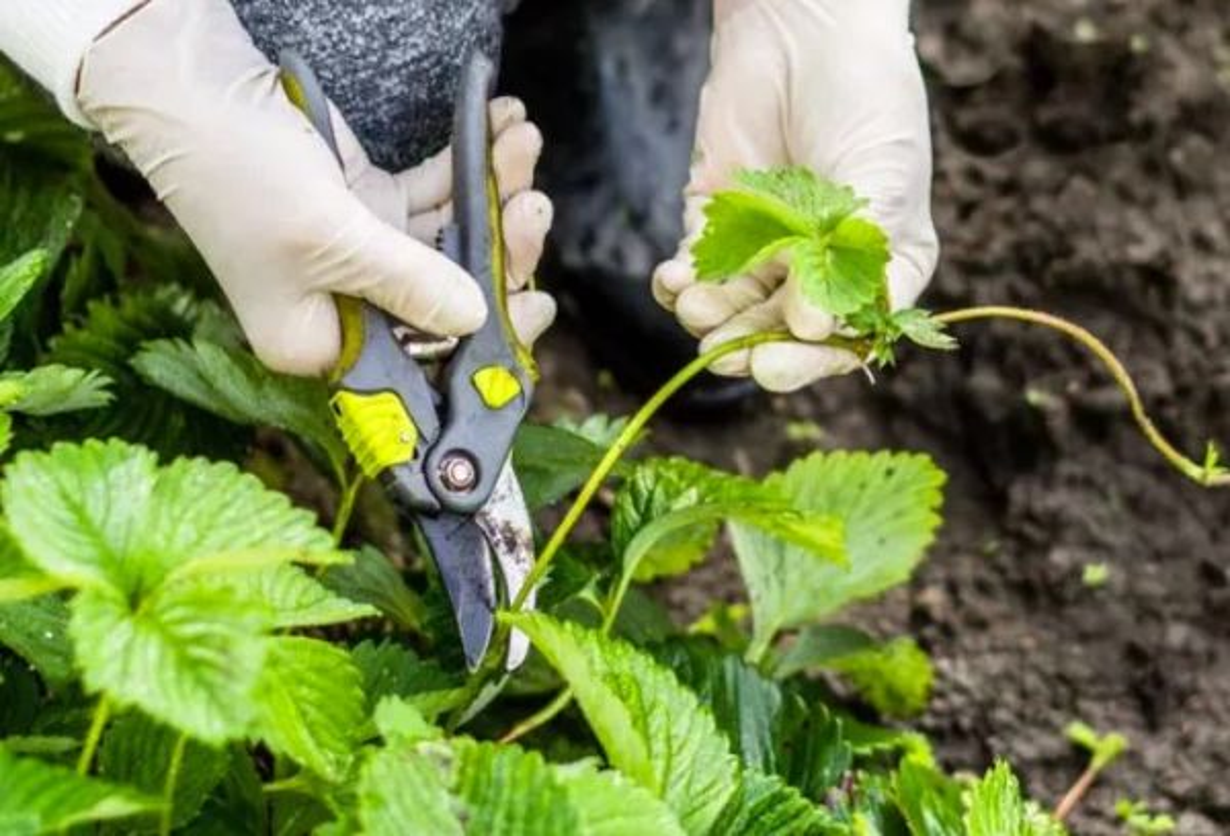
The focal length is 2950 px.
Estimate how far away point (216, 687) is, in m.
0.765
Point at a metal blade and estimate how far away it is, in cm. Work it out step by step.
Pixel: (509, 548)
Edges: (505, 464), (519, 666)
Span in pixels = sqrt((519 - 505)^2 + (666 - 464)^2) = 202 px
True span ≈ 6.9 cm
Depth = focal length * true span / span in pixels = 2950 * 6.9 / 202 = 100.8 cm
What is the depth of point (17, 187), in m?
1.191
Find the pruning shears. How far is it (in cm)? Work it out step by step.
Pixel: (466, 388)
Edges: (466, 62), (478, 664)
Span in pixels = sqrt((478 - 466)^2 + (664 - 62)^2) = 602 px
True span ≈ 20.4 cm
Depth = focal length * true span / span in pixels = 2950 * 20.4 / 602 = 100.0 cm
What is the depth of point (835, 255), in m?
0.912
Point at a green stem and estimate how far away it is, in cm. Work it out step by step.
Pixel: (599, 482)
Edges: (501, 740), (751, 335)
Span in pixels = sqrt((751 - 501)^2 + (740 - 335)^2) = 476 px
True span ≈ 15.1 cm
Depth = focal length * true span / span in pixels = 2950 * 15.1 / 476 = 93.6 cm
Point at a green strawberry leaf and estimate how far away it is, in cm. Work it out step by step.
Pixel: (698, 513)
Edges: (613, 515), (835, 521)
Span in pixels = sqrt((835 - 613)^2 + (521 - 515)^2) = 222 px
True span ≈ 7.4 cm
Depth = focal length * true span / span in pixels = 2950 * 7.4 / 222 = 98.3 cm
